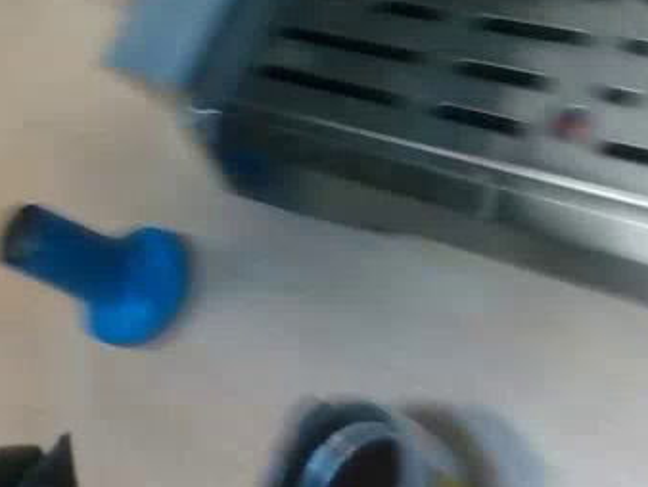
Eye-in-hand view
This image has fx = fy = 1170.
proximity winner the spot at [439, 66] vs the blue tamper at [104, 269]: spot at [439, 66]
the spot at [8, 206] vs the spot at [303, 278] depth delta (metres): 0.116
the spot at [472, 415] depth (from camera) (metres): 0.384
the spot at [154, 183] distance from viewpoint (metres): 0.512
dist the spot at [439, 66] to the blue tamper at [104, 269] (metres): 0.165
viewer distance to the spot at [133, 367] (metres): 0.480
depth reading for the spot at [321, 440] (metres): 0.383
